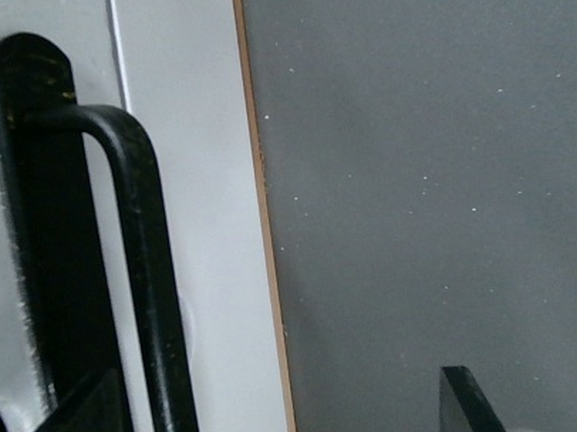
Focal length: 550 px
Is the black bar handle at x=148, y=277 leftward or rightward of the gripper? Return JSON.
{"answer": "left"}
